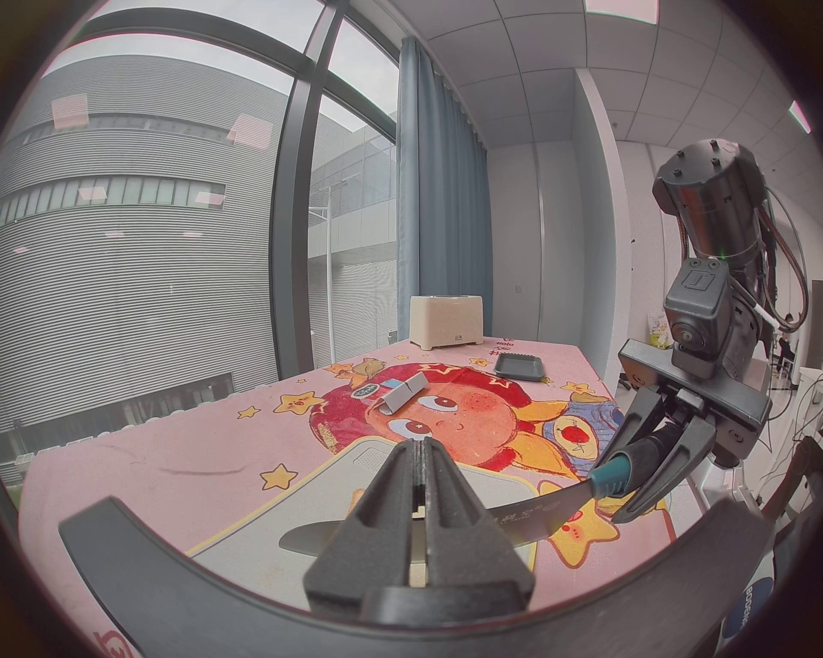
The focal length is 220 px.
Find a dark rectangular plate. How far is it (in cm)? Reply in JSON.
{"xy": [533, 371], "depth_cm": 44.3}
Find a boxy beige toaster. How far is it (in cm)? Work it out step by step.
Location: (444, 321)
Edges: (409, 322), (482, 322)
Span in pixels = 482 − 409 = 73 px
Actual span ≈ 24.5 cm
Depth = focal length × actual span / span in pixels = 220 × 24.5 / 73 = 73.8 cm
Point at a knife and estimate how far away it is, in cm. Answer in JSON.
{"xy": [533, 519], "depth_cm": 7.6}
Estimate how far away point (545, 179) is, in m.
2.118
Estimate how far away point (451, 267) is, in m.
1.441
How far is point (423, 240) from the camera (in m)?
1.139
